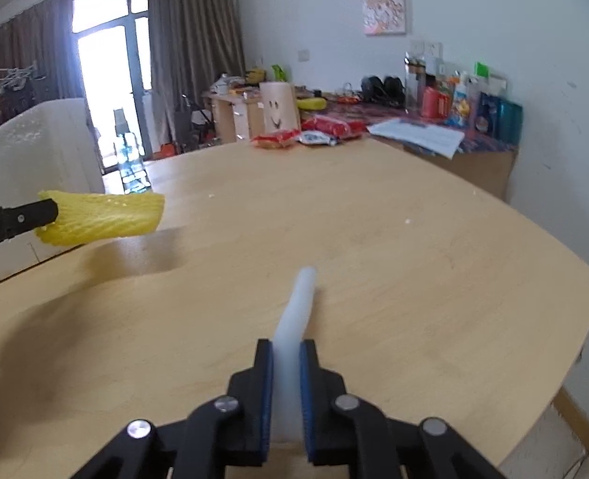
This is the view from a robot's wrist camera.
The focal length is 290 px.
**Question:** Tell me the depth offset from the white foam strip near 297,310 to pixel 264,43. Tell me briefly.
**Answer:** Around 221.5 cm, I think.

**Question:** If I'm looking through this camera, how far away is the bench near 379,245? Tell me briefly.
**Answer:** Estimated at 22.9 cm.

**Question:** Work out how far pixel 258,130 is from the camera's viewpoint. Tell me briefly.
**Answer:** I'd say 161.3 cm.

**Question:** I wonder if pixel 244,168 is further away from the camera than pixel 471,241.
**Answer:** Yes

